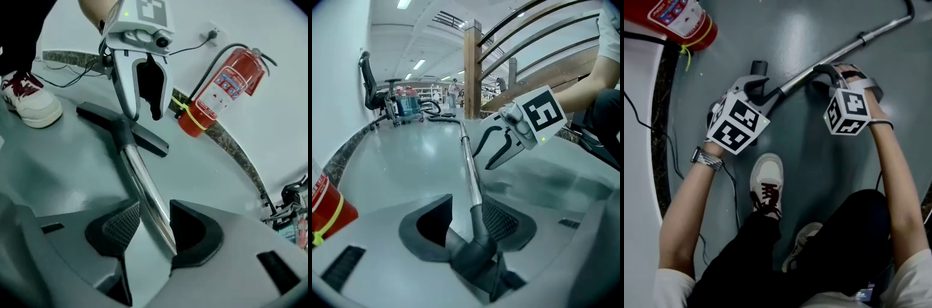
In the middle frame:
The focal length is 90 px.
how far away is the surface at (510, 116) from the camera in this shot ~13.9 cm
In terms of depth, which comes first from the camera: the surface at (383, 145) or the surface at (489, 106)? The surface at (383, 145)
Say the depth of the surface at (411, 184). ~23.7 cm
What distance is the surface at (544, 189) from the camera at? ~20.8 cm
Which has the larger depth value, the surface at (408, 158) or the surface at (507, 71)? The surface at (507, 71)
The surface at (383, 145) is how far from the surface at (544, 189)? ~83.3 cm
